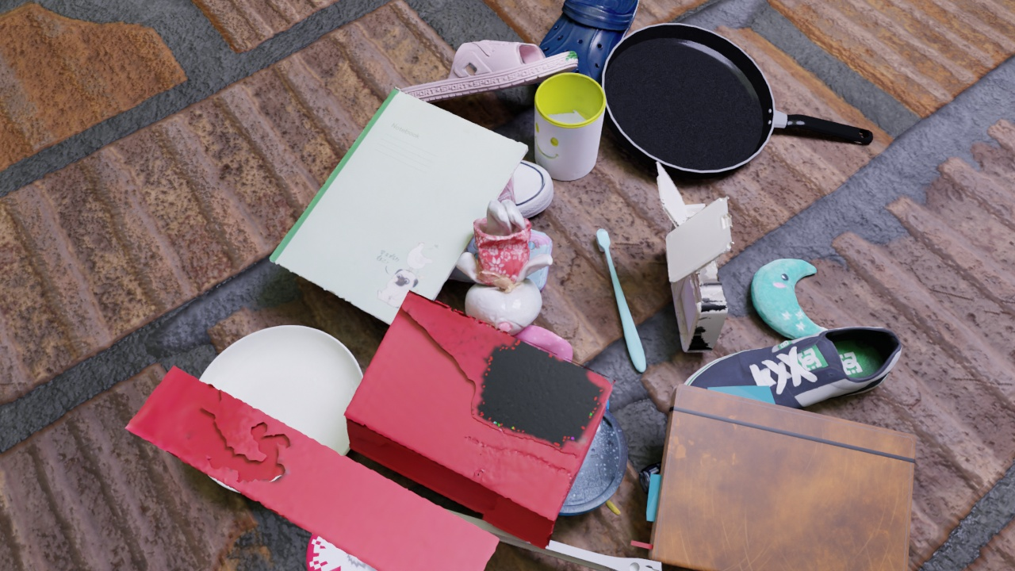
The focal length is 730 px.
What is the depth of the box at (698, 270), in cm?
74.7
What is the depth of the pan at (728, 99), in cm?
92.9
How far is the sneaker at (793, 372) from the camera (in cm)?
74.1
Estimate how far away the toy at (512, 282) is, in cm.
75.7
